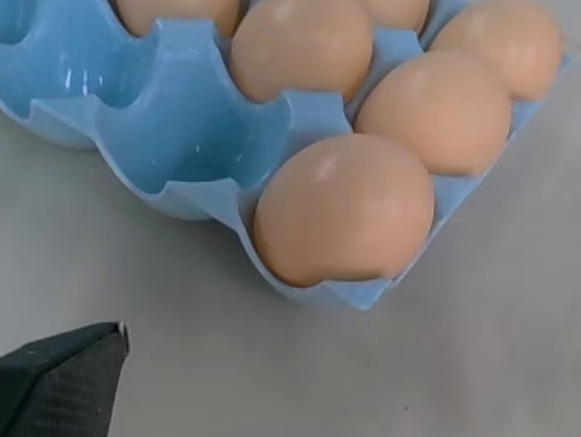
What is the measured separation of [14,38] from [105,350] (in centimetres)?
14.8

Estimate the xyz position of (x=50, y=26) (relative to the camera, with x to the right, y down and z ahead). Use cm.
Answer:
(-6.7, -5.4, 20.0)

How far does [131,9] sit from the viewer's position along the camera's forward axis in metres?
0.20

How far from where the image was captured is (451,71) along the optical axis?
0.628 feet

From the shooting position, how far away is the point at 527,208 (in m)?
0.21

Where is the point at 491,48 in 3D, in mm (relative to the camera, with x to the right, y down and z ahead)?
(64, -54, 218)

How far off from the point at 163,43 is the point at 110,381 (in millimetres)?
117

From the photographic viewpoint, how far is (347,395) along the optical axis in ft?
0.53

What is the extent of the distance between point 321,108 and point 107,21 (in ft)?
0.22

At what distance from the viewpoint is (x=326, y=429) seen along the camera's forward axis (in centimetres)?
15.7

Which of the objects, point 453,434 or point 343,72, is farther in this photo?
point 343,72

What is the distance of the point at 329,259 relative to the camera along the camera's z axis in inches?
6.17

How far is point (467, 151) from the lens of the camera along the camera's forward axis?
0.19m

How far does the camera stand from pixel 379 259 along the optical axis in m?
0.16

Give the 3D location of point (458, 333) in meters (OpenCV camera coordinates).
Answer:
(0.045, 0.031, 0.177)

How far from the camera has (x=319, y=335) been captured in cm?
17.2

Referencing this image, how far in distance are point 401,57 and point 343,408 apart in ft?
0.36
